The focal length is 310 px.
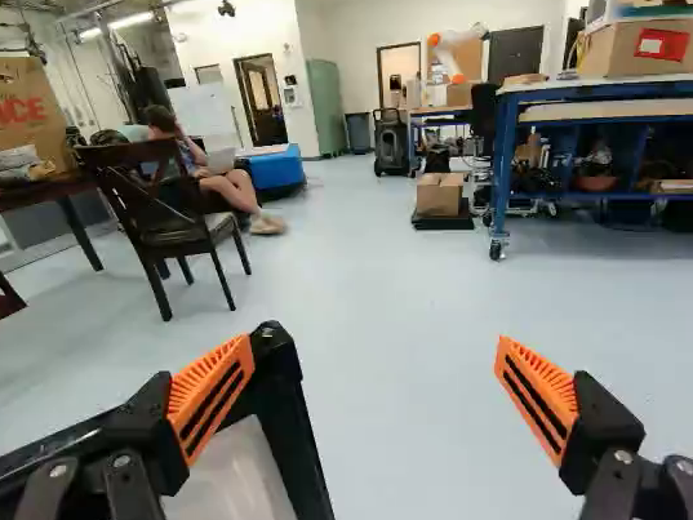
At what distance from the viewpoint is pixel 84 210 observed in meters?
3.185

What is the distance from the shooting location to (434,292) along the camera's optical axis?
66.16 inches

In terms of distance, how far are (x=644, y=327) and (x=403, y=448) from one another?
3.944 feet

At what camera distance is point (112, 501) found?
0.094 metres

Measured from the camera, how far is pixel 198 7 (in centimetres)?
599.2

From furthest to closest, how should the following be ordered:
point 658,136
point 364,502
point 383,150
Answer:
1. point 383,150
2. point 658,136
3. point 364,502

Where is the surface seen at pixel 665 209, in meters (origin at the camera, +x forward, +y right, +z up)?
(2.080, 2.408, 0.385)

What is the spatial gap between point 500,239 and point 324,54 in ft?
20.945

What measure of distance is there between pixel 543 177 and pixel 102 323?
2.782 m

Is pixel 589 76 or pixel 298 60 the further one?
pixel 298 60

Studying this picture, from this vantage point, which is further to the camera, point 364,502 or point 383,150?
point 383,150

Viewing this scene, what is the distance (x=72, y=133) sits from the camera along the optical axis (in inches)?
76.27

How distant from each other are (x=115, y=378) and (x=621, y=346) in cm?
213.1

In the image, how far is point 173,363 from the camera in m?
1.434

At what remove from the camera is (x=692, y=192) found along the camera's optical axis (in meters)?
1.503

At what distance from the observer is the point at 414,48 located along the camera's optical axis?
6.390 metres

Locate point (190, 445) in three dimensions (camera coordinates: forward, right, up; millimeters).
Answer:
(124, -61, -73)

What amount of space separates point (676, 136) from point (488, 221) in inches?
48.67

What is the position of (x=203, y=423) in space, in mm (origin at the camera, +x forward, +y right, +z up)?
(133, -60, -69)

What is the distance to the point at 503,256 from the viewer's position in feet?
6.395

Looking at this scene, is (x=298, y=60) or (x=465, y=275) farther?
(x=298, y=60)

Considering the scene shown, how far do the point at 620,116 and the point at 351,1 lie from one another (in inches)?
263.25

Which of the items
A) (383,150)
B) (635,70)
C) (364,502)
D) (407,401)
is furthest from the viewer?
(383,150)
